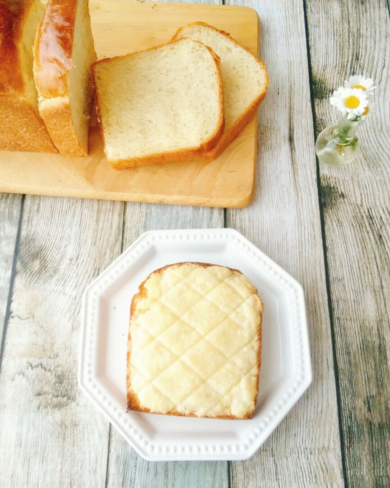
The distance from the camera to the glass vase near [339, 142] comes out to 588 millimetres.
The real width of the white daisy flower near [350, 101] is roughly 31 millimetres.
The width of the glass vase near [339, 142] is 41 millimetres.
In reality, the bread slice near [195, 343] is 127 millimetres wide.
